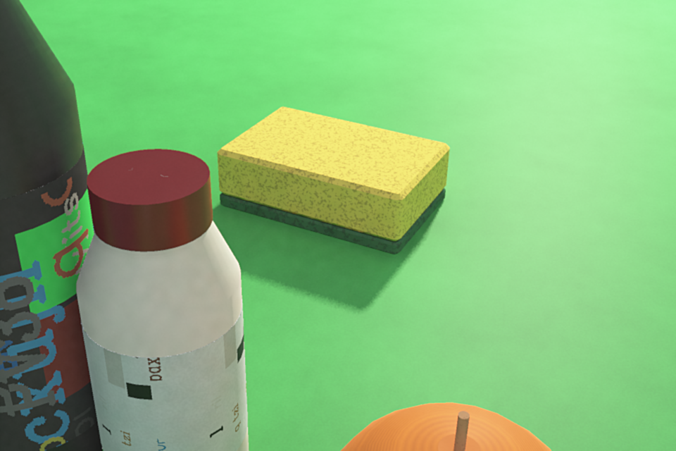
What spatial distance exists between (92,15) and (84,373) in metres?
0.461

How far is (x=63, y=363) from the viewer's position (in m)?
0.237

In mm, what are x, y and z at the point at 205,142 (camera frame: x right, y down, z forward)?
(-71, -44, 459)

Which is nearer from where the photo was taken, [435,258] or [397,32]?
[435,258]

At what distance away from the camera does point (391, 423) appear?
7.89 inches

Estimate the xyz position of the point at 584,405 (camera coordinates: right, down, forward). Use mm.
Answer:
(83, 61, 289)

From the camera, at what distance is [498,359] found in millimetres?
309

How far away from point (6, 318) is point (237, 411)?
0.067m

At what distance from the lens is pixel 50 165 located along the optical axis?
212 mm

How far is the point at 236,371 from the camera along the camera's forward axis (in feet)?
0.772

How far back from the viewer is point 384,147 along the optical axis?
391 mm

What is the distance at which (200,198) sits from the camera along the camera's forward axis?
20.8 cm

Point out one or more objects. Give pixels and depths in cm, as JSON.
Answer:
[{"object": "sponge", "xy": [334, 177], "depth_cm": 36.4}]

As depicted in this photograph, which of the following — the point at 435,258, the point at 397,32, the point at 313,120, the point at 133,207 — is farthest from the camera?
the point at 397,32

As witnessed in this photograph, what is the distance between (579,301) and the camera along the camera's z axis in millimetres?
340

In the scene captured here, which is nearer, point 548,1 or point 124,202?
point 124,202

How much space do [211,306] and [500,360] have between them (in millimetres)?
132

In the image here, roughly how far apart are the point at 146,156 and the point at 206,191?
2.2 centimetres
